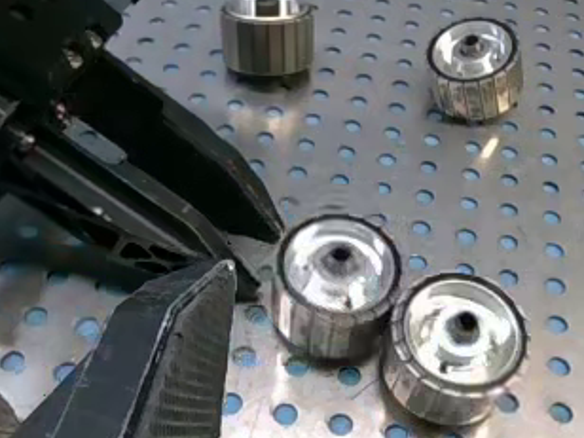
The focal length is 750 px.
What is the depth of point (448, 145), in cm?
28.6
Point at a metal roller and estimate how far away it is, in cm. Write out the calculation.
Pixel: (338, 262)
Opposite edges: (325, 356), (346, 218)
Span in pixels = sqrt((346 - 325)^2 + (356 - 218)^2) = 140 px
Actual span ≈ 4.1 cm
Depth = focal length * actual span / span in pixels = 750 * 4.1 / 140 = 22.0 cm
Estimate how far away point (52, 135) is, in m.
0.20
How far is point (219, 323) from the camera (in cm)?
9.8
